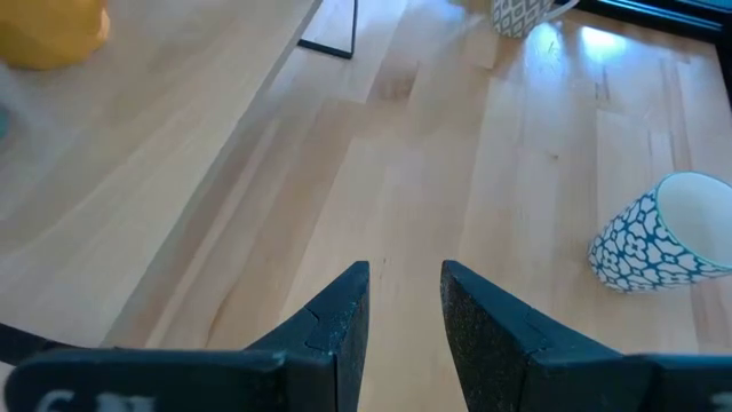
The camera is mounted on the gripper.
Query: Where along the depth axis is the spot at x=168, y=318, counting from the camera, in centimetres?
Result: Around 31.3 cm.
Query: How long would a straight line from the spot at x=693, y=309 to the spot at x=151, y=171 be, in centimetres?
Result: Around 48.6 cm.
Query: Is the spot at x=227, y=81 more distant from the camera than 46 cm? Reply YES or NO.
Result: NO.
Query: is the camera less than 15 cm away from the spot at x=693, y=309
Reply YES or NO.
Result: NO.
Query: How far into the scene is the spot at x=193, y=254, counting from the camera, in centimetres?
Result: Around 34.1 cm.
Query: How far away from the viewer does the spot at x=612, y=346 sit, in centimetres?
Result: Around 33.8 cm.
